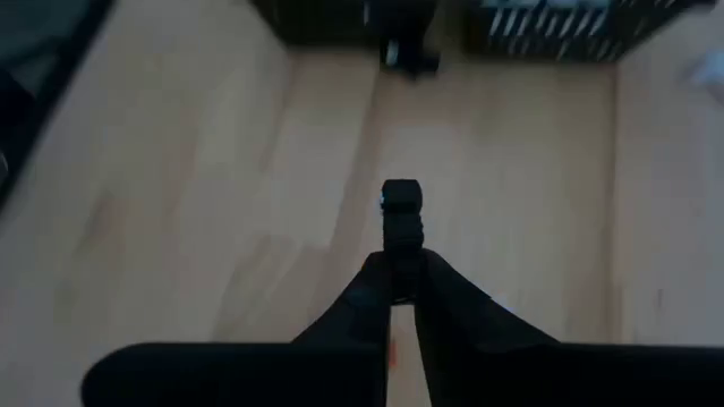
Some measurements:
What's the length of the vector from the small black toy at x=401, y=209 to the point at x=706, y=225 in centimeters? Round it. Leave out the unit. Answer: 18
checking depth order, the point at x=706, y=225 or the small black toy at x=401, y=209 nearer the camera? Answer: small black toy at x=401, y=209
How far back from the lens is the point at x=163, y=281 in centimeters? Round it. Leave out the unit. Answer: 19
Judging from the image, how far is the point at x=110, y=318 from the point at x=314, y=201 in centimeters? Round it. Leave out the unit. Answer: 12
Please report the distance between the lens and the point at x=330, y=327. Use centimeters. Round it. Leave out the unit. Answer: 6
